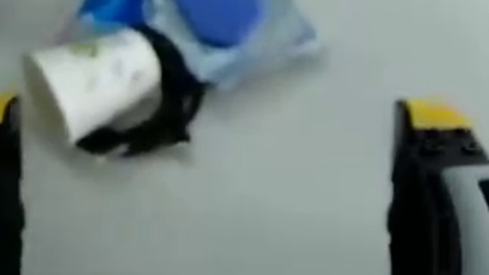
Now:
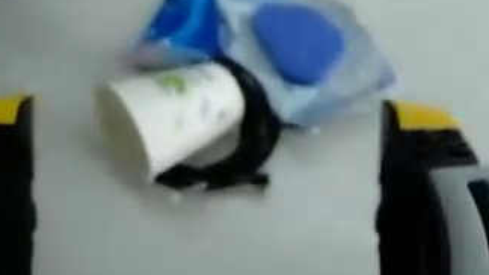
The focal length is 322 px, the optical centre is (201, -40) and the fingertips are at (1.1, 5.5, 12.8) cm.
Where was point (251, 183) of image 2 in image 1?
[175, 144]
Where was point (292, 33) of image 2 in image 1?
[210, 2]
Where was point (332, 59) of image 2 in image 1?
[249, 22]
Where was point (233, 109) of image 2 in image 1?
[149, 72]
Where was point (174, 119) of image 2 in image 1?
[86, 81]
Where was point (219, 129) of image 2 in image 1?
[137, 91]
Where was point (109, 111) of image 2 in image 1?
[31, 79]
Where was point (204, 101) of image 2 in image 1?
[117, 65]
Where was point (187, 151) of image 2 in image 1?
[107, 115]
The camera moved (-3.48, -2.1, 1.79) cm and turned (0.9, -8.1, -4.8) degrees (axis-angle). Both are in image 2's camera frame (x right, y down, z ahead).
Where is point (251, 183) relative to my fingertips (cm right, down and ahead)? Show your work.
Match in image 1: (175, 144)
Lens distortion: too large to triangulate
Depth by eye ≈ 16.7 cm
Right of the camera ≈ 3.2 cm
Down from the camera ≈ 14.2 cm
Offset = (right, down, depth) − fingertips = (3.2, 14.2, 16.7) − (1.1, 5.5, 12.8) = (2.1, 8.7, 3.9) cm
If I closed now, would that point be between the fingertips? no
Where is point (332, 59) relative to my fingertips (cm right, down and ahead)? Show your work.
Match in image 1: (249, 22)
Lens distortion: too large to triangulate
Depth by eye ≈ 24.3 cm
Right of the camera ≈ 10.9 cm
Down from the camera ≈ 8.2 cm
Offset = (right, down, depth) − fingertips = (10.9, 8.2, 24.3) − (1.1, 5.5, 12.8) = (9.8, 2.7, 11.5) cm
If I closed now, would that point be between the fingertips? no
